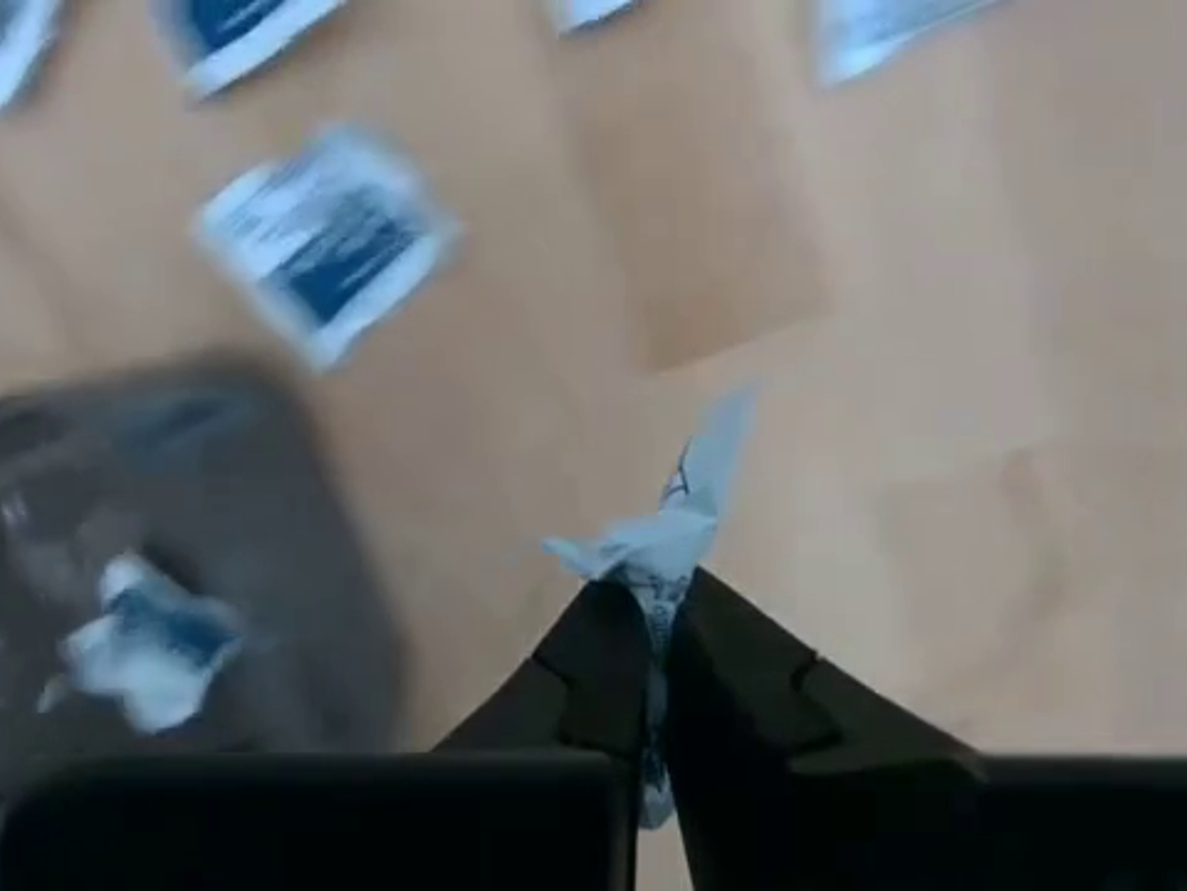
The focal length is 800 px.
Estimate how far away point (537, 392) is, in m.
0.21
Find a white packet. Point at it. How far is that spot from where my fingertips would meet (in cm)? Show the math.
Where the fingertips would meet: pixel (636, 589), depth ≈ 10.9 cm
White packet: pixel (325, 231), depth ≈ 19.7 cm
Ahead = object depth − fingertip depth = 19.7 − 10.9 = 8.8 cm
Right of the fingertips ≈ -6.8 cm
Down from the fingertips ≈ -7.3 cm
Total distance = √(ahead² + right² + down²) = √(8.8² + (-6.8)² + (-7.3)²) = 13.3 cm
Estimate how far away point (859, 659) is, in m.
0.23
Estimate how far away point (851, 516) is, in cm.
21.3
